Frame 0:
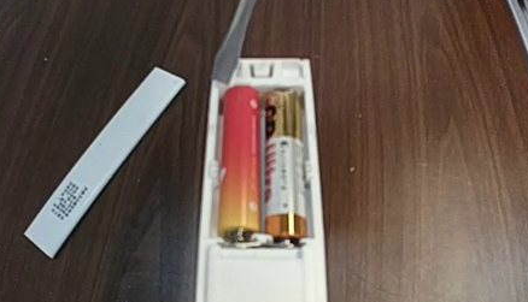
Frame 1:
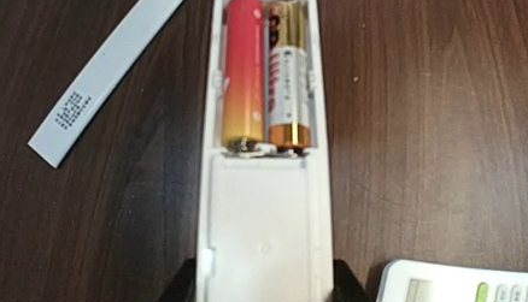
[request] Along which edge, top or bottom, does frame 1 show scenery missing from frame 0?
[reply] Bottom.
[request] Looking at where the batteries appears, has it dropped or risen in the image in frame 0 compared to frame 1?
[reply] Dropped.
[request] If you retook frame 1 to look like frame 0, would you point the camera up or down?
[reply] Up.
